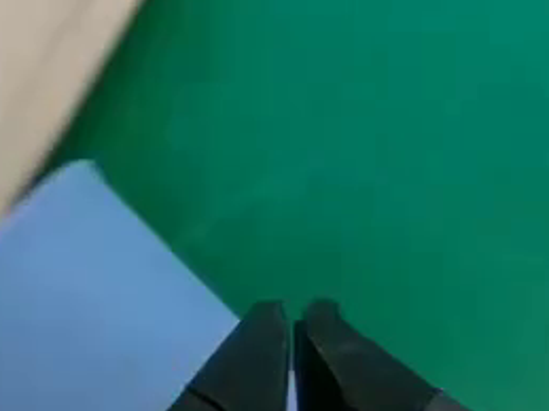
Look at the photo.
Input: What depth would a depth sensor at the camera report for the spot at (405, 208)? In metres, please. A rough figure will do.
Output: Approx. 0.19 m
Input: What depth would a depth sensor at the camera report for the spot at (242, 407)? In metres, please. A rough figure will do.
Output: Approx. 0.07 m
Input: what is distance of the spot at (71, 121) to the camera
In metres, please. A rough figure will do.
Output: Approx. 0.19 m
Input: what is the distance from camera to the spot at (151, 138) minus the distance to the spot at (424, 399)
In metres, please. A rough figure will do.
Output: Approx. 0.12 m
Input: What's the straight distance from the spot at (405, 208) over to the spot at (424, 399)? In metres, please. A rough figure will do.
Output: Approx. 0.12 m
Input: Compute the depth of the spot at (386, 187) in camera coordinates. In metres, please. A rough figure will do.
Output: Approx. 0.19 m
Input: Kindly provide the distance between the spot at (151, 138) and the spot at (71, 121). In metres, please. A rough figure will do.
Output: Approx. 0.02 m
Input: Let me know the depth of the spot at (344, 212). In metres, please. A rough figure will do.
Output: Approx. 0.19 m
